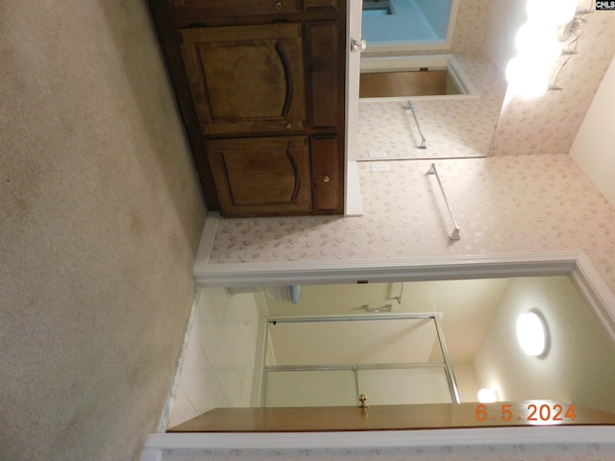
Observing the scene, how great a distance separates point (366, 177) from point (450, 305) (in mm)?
1486

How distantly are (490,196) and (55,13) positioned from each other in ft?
6.10

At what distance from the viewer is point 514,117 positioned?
197cm

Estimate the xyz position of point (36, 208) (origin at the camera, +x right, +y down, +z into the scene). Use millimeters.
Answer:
(-555, -44, 760)

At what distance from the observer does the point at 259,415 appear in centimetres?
151

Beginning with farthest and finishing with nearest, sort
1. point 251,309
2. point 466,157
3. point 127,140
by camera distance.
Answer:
point 251,309, point 466,157, point 127,140

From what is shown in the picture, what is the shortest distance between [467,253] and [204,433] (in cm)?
125

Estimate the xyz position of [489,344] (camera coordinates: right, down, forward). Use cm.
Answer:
(152, 95, 311)

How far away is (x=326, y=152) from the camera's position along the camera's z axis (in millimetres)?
1569

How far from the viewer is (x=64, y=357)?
2.69 feet

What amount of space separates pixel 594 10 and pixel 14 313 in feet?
7.27

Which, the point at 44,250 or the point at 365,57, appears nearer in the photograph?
the point at 44,250

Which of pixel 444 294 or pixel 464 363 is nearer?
pixel 444 294

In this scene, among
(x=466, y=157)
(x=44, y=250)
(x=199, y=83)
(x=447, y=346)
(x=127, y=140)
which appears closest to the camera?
(x=44, y=250)

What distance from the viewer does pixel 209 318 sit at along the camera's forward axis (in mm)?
1760

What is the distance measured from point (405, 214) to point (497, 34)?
2452mm

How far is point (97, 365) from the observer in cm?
93

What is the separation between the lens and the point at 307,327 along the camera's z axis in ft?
10.1

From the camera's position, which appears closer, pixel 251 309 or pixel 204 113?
pixel 204 113

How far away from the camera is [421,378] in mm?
2943

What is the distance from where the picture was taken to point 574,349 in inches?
73.4

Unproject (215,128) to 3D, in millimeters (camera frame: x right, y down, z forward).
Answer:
(-372, -414, 1507)

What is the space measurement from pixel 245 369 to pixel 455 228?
5.29 feet
